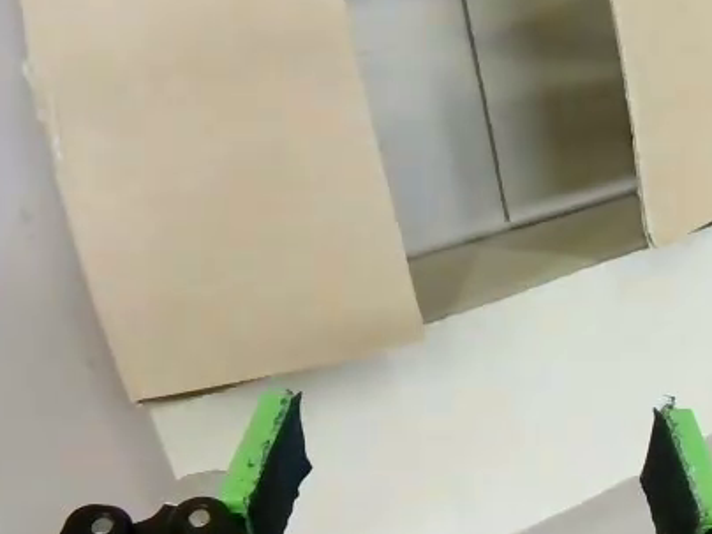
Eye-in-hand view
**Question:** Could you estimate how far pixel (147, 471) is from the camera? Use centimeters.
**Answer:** 35.7

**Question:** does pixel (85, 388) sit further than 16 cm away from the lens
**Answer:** yes

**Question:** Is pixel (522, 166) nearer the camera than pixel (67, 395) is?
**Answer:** no

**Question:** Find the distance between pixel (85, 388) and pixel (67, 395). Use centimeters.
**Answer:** 1.2

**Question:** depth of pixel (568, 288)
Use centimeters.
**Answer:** 26.5

